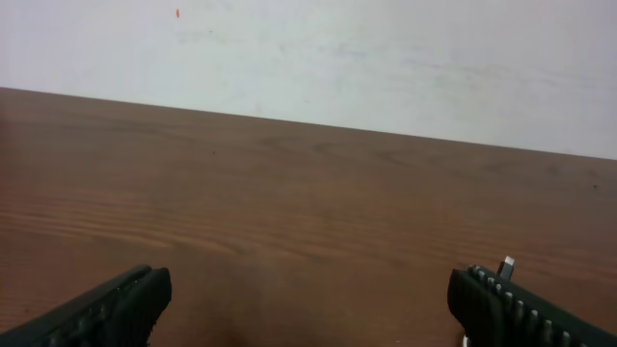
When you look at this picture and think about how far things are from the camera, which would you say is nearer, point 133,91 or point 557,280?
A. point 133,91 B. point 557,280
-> B
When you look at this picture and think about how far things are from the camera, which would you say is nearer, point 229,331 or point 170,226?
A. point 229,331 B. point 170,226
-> A
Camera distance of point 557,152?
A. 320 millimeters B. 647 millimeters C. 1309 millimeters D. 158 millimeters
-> B
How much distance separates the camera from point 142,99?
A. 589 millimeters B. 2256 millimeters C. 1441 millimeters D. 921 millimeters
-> A
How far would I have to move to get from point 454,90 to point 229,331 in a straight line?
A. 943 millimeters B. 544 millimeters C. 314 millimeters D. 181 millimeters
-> B
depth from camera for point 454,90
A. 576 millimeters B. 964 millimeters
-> A
